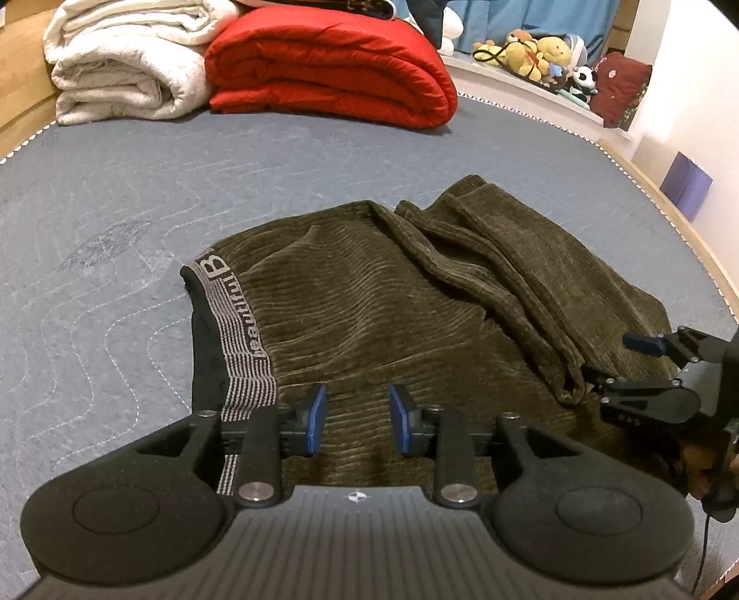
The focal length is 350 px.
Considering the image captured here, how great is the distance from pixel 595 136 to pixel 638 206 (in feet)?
2.10

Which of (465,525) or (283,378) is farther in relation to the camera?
(283,378)

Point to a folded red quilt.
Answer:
[333,64]

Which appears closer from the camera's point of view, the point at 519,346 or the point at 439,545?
the point at 439,545

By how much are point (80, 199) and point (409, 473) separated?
0.58 m

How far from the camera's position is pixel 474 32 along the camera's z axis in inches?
53.91

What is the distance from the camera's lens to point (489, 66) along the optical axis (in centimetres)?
115.5

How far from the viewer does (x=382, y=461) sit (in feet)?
0.74

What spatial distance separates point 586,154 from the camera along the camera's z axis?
99.1 centimetres

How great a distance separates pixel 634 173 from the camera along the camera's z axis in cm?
97.7

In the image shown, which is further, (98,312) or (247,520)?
(98,312)

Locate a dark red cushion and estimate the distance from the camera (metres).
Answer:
[619, 87], 0.973 metres

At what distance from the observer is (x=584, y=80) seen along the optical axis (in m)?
1.10

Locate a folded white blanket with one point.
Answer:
(125, 59)

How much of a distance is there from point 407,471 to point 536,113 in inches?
59.20

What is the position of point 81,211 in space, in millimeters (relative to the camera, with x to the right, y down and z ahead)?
(-419, -145, 364)

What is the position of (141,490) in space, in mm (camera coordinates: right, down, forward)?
(-46, 37, 52)

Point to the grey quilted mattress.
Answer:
(115, 222)

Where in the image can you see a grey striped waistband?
(240, 332)

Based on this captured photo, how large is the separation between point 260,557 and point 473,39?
2.12 m

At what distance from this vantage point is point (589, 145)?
3.656ft

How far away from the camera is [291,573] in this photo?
41 millimetres
